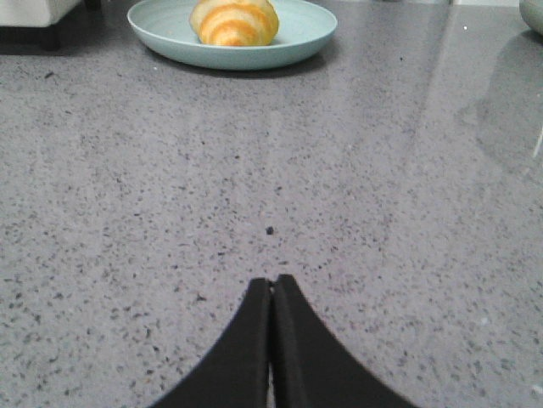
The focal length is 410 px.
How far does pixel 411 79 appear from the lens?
14.60 inches

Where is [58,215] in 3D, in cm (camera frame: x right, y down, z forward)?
(-10.3, 1.0, 20.1)

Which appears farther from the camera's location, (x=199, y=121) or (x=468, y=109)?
(x=468, y=109)

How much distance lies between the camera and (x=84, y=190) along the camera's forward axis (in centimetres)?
21.7

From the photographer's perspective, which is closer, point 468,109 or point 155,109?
point 155,109

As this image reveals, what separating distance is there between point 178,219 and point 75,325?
66 millimetres

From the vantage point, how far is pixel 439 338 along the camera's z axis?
6.14 inches

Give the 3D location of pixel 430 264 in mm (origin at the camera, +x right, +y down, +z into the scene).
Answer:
(70, 31, 187)

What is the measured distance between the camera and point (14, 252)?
180 millimetres

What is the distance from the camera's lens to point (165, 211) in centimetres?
20.7

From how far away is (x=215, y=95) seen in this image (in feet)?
1.057

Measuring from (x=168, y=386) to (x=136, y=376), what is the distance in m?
0.012

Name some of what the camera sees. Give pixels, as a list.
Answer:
- plate (293, 38)

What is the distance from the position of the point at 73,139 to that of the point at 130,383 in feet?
0.564

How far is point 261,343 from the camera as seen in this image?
0.080 meters

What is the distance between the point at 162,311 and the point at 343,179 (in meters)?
0.125

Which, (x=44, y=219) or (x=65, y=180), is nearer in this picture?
(x=44, y=219)

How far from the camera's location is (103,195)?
0.214 meters
